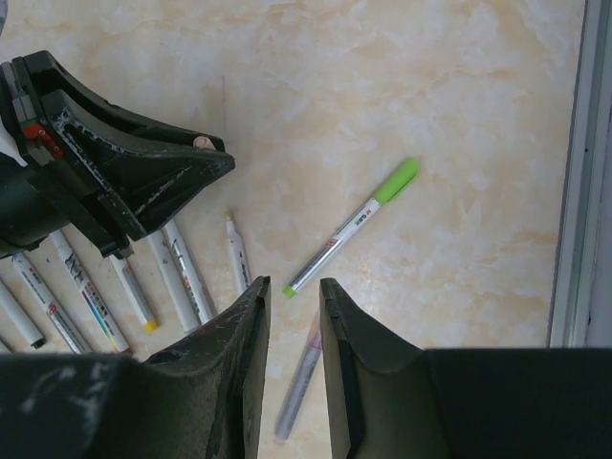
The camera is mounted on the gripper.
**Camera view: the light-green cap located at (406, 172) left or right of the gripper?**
Right, no doubt.

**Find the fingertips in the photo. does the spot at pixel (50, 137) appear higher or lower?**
The spot at pixel (50, 137) is higher in the photo.

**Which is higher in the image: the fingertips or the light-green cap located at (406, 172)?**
The light-green cap located at (406, 172) is higher in the image.

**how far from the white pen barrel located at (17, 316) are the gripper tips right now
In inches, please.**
10.7 inches away.

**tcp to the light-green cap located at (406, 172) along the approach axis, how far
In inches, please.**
The light-green cap located at (406, 172): 5.4 inches.

